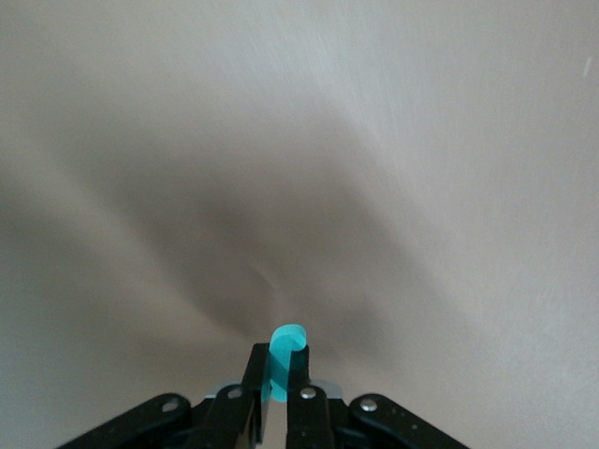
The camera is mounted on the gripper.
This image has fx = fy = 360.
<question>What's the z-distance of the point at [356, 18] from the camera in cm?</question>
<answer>14.2 centimetres</answer>
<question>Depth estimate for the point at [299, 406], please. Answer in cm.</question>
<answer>11.0 centimetres</answer>
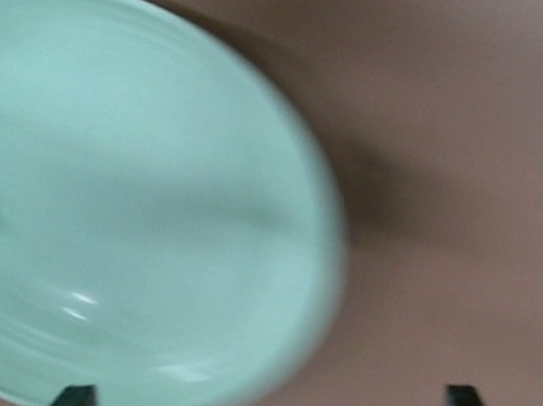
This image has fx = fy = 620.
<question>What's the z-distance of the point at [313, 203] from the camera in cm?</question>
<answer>22.7 centimetres</answer>
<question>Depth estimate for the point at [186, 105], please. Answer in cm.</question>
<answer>22.8 centimetres</answer>
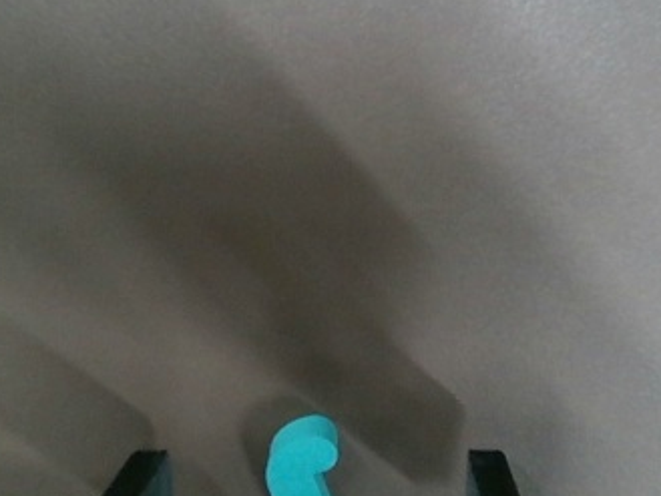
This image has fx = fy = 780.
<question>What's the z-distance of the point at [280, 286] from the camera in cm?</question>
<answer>15.1 centimetres</answer>
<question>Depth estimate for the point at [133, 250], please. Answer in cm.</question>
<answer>14.8 centimetres</answer>
